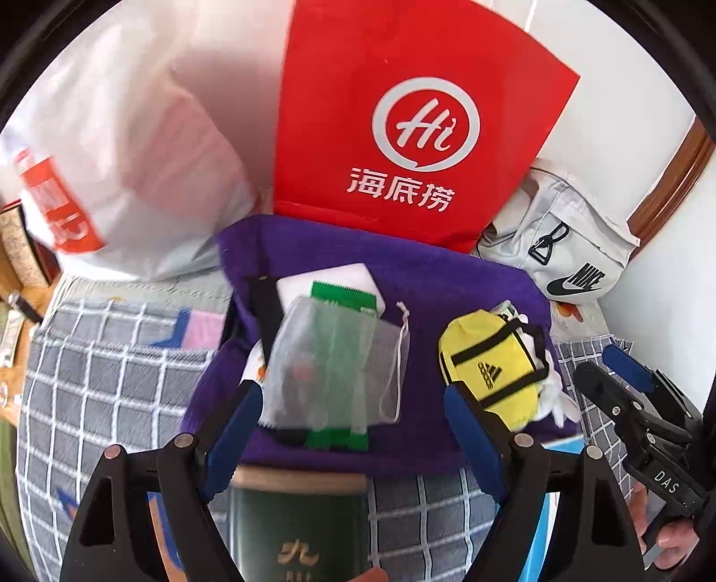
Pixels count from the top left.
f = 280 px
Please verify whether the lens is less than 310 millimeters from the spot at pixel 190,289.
Yes.
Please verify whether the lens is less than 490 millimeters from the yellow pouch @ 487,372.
Yes.
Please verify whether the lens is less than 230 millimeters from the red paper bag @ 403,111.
Yes.
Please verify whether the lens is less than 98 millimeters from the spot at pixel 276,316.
No.
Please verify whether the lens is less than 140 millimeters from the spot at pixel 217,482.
Yes.
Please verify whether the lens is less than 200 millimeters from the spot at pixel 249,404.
Yes.
